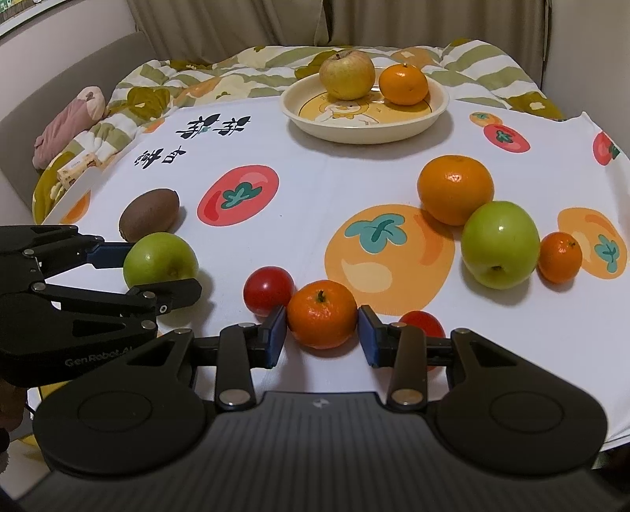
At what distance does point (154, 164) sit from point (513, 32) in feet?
4.95

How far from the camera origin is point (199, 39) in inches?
49.41

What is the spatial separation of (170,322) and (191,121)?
352 mm

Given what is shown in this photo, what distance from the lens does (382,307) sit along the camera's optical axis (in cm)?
17.6

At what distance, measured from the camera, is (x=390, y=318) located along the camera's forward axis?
0.557 ft

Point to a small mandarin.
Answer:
(321, 313)

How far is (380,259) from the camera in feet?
0.65

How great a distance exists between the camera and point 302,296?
13.8 centimetres

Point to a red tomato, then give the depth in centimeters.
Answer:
(267,289), 16.7 centimeters

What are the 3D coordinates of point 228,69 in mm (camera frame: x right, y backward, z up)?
(-436, -1194, 834)

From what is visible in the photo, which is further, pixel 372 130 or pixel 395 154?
pixel 395 154

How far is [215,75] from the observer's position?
1.17 m

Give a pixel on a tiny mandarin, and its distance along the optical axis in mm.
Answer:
(559,256), 148 mm

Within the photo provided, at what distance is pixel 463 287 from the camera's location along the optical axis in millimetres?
175

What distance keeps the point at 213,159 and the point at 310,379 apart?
268 millimetres

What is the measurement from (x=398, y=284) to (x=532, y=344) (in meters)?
0.10

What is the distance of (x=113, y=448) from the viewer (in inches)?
1.29

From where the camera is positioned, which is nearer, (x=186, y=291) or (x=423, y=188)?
(x=186, y=291)

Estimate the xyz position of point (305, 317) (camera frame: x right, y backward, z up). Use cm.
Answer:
(-0.6, -13.2, -3.4)

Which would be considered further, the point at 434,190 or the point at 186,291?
the point at 434,190
